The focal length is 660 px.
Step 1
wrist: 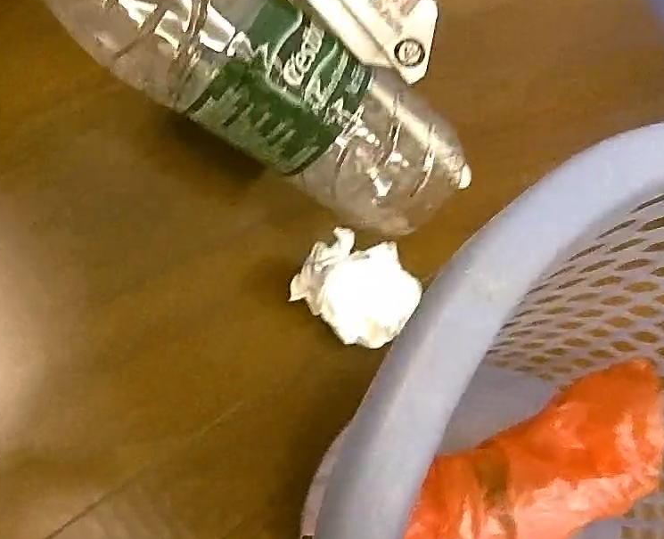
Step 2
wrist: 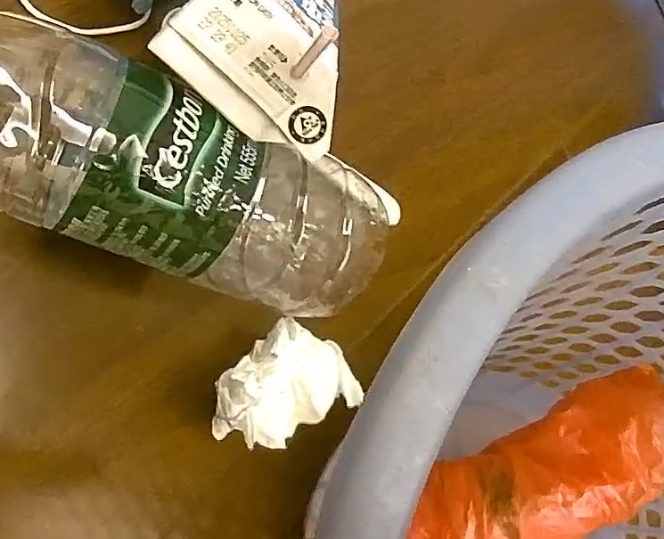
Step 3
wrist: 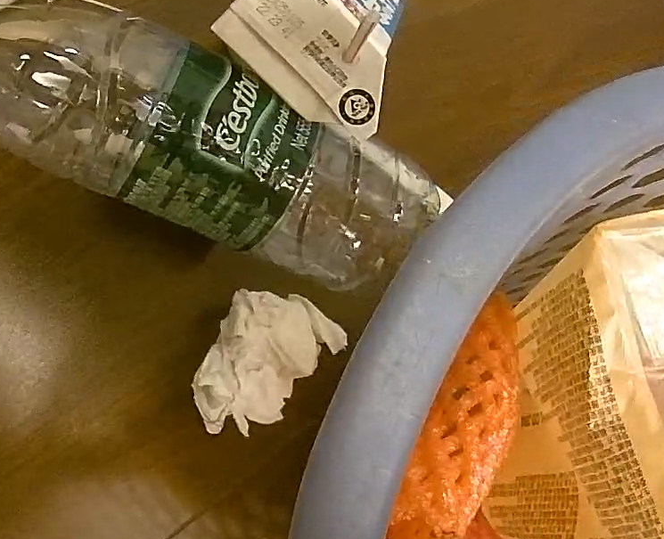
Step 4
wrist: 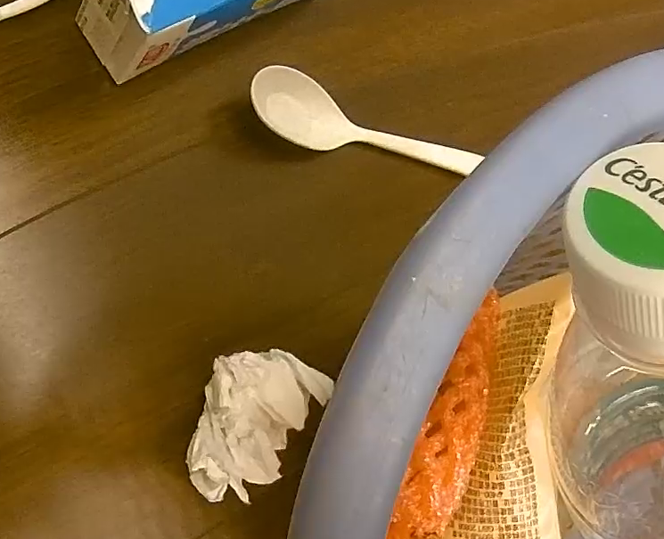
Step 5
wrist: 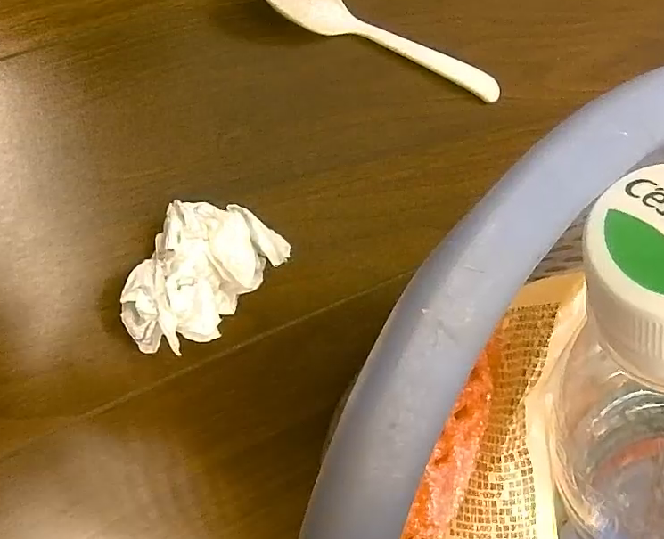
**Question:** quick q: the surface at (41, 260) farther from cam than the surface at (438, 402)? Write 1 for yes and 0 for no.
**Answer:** 1

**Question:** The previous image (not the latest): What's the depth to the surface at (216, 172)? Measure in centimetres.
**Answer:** 24.5

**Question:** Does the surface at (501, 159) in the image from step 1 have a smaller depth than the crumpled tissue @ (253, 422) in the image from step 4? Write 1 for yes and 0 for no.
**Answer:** 0

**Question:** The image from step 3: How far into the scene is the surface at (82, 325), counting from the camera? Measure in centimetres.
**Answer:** 22.4

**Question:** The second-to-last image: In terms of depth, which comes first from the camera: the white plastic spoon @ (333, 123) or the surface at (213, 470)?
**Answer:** surface at (213, 470)

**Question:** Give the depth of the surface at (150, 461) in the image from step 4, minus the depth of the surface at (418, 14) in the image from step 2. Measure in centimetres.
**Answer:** -14.0

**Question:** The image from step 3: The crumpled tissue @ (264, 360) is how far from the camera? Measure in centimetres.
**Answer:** 23.6

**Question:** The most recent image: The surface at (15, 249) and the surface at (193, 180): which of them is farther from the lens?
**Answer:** surface at (193, 180)

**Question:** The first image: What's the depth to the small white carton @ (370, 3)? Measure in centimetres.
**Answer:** 25.3

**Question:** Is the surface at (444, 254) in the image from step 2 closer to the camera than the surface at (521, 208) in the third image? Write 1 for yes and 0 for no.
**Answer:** 0

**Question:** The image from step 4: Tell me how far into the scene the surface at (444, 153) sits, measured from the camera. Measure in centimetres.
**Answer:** 30.4

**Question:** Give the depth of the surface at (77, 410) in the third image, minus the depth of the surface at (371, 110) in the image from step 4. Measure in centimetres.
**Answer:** -7.2

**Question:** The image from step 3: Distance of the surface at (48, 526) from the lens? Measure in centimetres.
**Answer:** 20.3

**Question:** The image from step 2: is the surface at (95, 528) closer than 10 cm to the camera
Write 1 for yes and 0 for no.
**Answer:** 0

